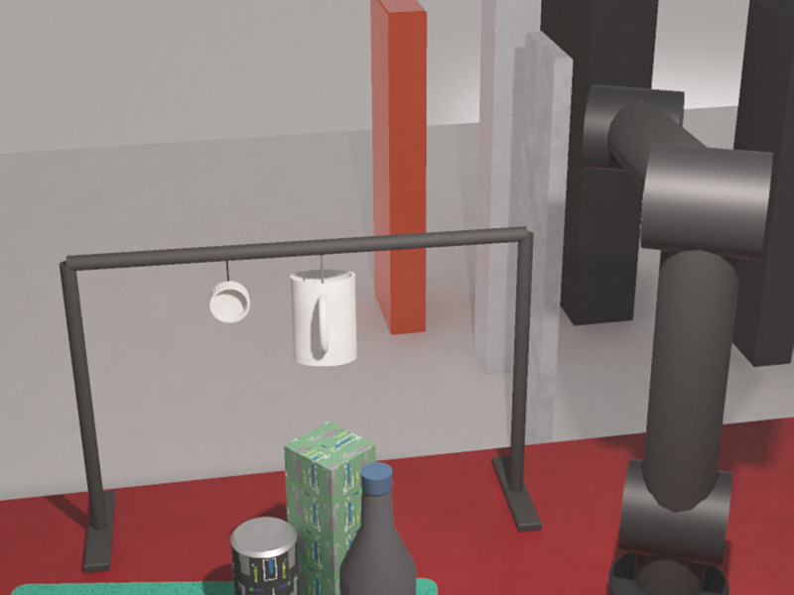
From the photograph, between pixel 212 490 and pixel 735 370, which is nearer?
pixel 212 490

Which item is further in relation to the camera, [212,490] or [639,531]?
[212,490]

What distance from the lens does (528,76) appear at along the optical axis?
295.5 cm

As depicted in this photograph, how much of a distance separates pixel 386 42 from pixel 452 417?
1065 mm

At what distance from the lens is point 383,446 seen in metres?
3.556

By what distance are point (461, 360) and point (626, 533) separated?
8.259 ft

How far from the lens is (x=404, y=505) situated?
5.703ft

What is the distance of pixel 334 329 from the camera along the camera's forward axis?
1596mm

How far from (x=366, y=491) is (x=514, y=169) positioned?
2461 mm

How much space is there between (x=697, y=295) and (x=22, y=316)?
3306mm

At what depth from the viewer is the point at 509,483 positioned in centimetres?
174.3

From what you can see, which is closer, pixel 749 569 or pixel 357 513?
pixel 357 513

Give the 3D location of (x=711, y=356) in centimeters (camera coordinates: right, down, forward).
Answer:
(31.6, 5.9, 134.6)

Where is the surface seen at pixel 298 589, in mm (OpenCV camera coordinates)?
(-112, 332, 1520)

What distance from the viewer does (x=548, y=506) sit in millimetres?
1734

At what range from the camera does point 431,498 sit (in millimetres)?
1752

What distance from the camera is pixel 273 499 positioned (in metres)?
1.752
